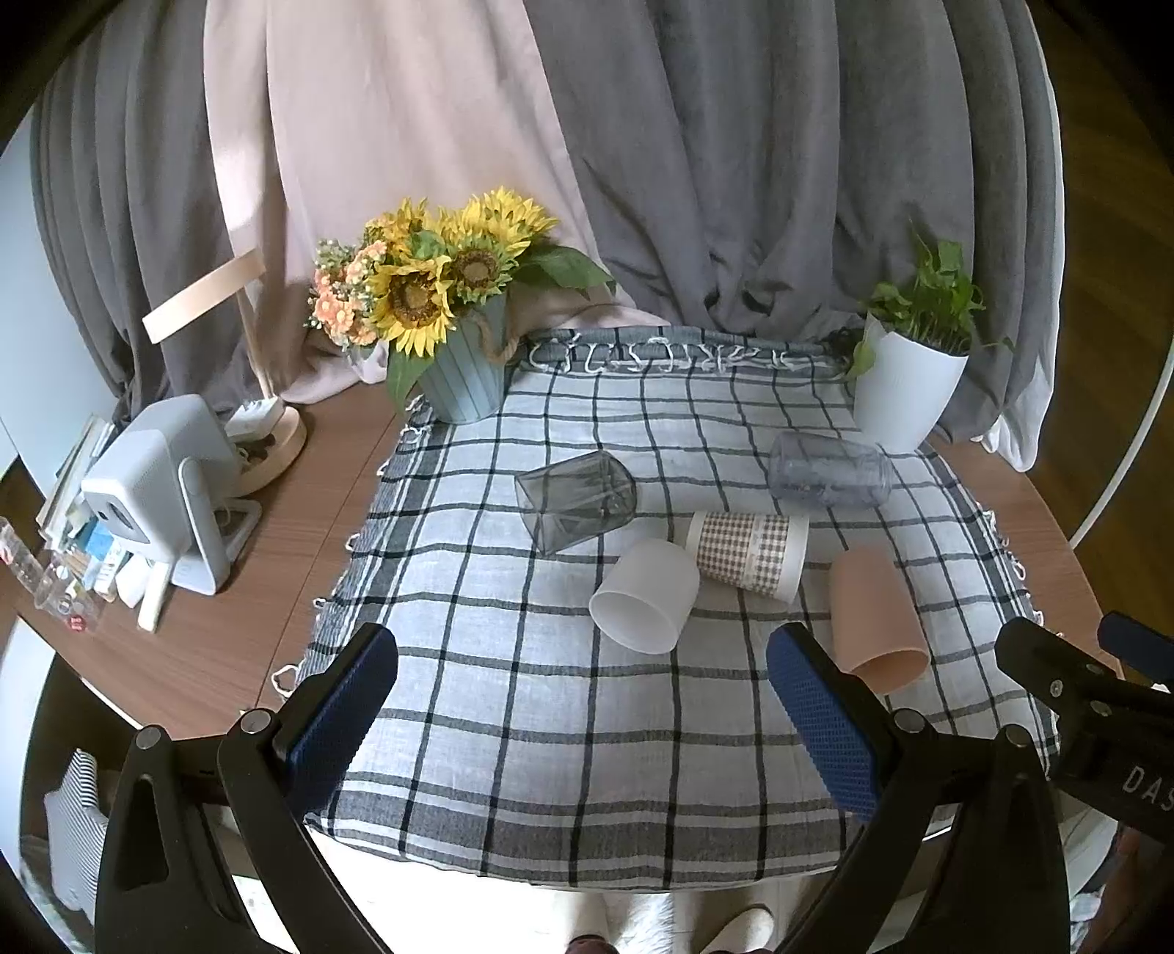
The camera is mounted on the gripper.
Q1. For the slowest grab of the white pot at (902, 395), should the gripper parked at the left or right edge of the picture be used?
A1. Left

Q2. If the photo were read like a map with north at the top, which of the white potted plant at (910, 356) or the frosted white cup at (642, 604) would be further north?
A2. The white potted plant

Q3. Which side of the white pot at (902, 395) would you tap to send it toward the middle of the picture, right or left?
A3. Right

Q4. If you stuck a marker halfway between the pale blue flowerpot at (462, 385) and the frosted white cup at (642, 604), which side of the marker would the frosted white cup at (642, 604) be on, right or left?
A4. Right

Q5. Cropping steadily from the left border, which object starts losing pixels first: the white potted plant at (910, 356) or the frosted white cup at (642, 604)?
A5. The frosted white cup

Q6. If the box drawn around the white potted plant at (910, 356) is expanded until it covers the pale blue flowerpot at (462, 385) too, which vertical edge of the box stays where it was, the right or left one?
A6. Right

